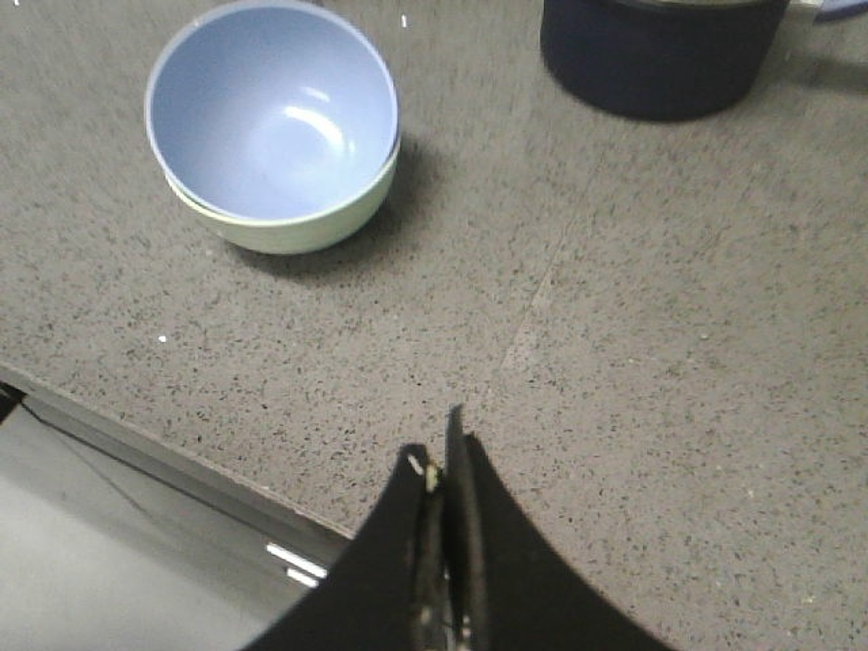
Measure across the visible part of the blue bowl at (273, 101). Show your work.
Real span: about 13.3 cm
Edge pixels: (145, 110), (398, 110)
Apparent span = 398 - 145 = 253 px
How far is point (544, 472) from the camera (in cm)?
31.9
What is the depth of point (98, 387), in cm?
35.5
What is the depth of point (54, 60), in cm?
51.8
